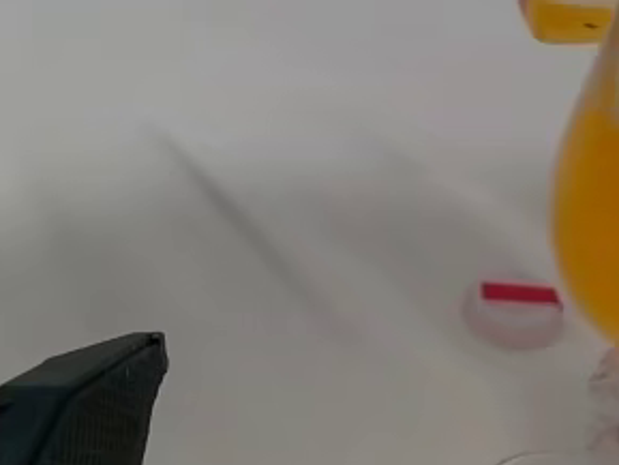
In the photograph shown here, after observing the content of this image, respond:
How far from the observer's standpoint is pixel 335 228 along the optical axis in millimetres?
401

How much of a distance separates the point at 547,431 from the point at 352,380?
7.3 centimetres

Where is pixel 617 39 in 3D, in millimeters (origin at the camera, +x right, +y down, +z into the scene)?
(67, -42, 182)

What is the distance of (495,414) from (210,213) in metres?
0.177

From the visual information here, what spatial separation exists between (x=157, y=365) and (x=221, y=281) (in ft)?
0.869

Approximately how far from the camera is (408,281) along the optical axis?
36.5cm

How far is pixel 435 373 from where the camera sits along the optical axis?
0.316 m

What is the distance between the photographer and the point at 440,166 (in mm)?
450

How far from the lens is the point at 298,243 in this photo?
0.390m

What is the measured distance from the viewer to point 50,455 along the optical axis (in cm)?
7.0

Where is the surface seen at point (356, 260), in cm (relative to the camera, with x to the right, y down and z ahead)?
(2.2, 1.3, 37.9)

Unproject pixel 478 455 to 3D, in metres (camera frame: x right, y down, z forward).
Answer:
(0.058, 0.076, 0.280)

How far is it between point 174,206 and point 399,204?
10.9 cm

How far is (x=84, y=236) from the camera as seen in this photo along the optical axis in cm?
38.9

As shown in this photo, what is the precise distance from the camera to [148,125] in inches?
18.78

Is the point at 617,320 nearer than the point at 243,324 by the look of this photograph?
Yes

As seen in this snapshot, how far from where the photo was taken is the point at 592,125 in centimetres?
18.5

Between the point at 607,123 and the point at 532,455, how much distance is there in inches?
5.48

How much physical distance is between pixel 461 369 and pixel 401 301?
48 millimetres
